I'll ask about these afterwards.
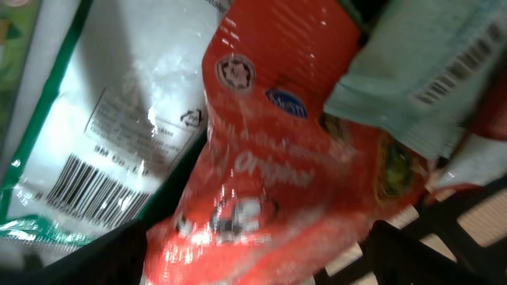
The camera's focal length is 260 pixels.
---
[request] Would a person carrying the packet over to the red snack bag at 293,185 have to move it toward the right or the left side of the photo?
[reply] Left.
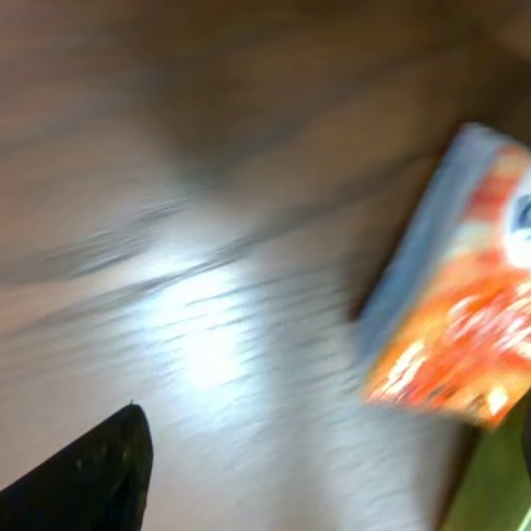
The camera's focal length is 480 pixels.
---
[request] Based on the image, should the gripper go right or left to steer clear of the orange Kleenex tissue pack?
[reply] Left.
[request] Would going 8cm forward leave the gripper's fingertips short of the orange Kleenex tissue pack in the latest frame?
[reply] No.
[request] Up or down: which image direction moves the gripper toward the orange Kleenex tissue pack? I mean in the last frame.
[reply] Up.
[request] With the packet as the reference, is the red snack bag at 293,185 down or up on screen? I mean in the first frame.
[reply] Down.
